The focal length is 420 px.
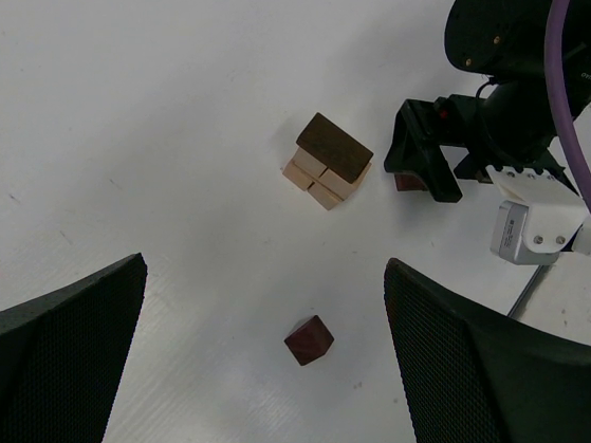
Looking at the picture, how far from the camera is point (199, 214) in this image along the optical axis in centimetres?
39.5

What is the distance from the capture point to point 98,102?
15.60 inches

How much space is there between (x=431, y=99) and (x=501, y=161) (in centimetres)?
19.9

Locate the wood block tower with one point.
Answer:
[329, 162]

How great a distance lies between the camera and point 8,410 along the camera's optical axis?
74mm

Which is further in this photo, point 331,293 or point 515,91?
point 331,293

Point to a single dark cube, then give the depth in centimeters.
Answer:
(309,340), 38.4 centimeters

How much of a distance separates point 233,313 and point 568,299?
1.206 ft

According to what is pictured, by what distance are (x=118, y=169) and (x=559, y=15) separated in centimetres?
35.4

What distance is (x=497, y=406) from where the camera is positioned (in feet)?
0.239

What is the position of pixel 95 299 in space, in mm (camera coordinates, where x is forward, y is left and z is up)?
(109, 54, -21)

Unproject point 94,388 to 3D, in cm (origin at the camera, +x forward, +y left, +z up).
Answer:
(10.9, 5.4, -4.5)

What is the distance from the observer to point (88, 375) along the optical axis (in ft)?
0.345

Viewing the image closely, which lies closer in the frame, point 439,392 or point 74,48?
point 439,392

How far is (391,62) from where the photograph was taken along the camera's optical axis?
48.6 cm

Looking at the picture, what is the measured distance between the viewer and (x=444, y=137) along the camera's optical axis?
0.343 meters

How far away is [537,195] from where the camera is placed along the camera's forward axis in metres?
0.290

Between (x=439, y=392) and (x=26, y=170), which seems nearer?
(x=439, y=392)

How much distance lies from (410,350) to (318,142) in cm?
24.9
